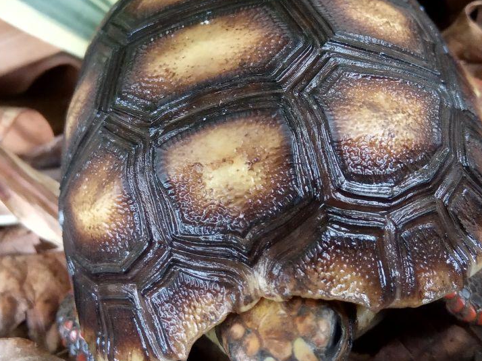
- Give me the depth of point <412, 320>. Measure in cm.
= 16.4
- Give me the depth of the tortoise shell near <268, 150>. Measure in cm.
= 13.8
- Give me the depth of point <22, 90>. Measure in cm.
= 22.2
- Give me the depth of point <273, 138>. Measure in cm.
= 13.8
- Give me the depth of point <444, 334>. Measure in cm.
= 16.0
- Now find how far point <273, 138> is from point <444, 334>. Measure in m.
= 0.063
